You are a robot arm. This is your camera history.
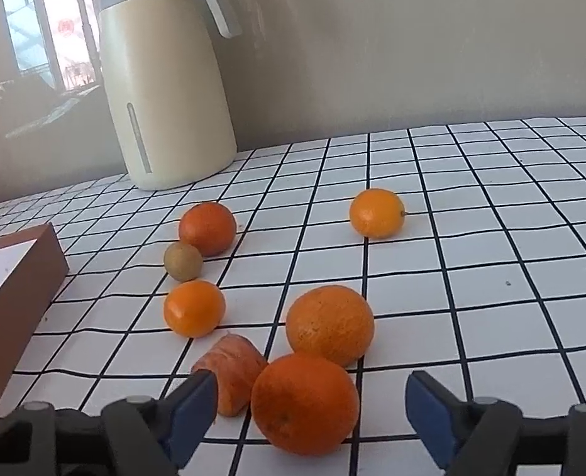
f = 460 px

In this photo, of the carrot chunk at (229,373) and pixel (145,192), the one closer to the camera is the carrot chunk at (229,373).
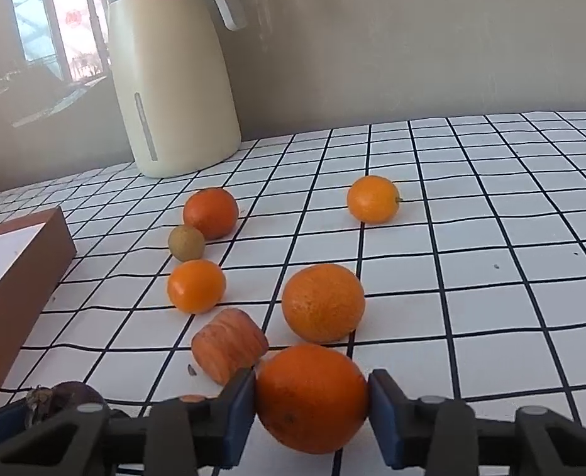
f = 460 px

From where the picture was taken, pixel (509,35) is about 50 cm away.
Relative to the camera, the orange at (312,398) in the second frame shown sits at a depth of 12 cm.
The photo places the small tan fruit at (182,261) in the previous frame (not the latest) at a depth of 30 cm.
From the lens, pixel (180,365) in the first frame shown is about 23 cm away.
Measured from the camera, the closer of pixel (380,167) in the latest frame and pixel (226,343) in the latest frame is pixel (226,343) in the latest frame.
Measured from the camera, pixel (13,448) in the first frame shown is 7 cm away.
